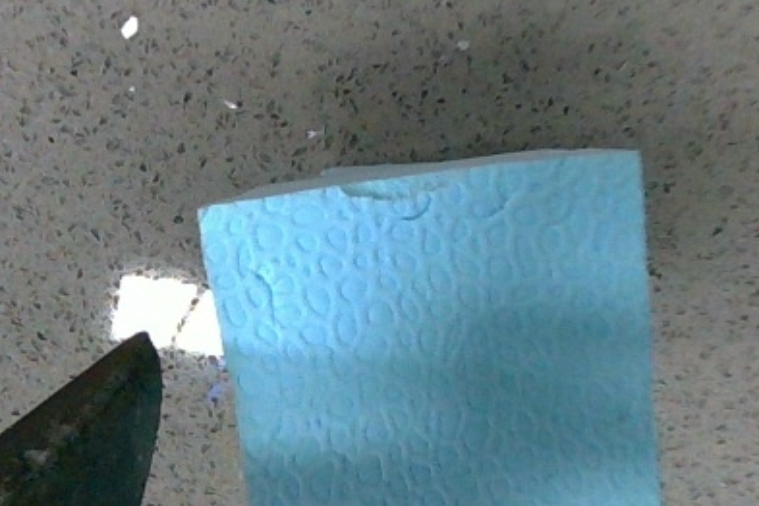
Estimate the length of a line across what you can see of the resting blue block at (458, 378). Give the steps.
True size ≈ 5.6 cm
Endpoints: (236, 411), (649, 350)
Size in pixels = √((649 − 236)² + (411 − 350)²) = 417 px
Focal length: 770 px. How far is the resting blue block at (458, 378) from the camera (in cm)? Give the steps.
Distance = focal length × true size ÷ size in pixels = 770 × 5.6 ÷ 417 = 10.3 cm
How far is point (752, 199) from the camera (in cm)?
22.2
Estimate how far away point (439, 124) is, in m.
0.214
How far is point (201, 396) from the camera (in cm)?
21.5
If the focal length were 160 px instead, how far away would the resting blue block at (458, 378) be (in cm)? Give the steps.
Distance = focal length × true size ÷ size in pixels = 160 × 5.6 ÷ 417 = 2.1 cm
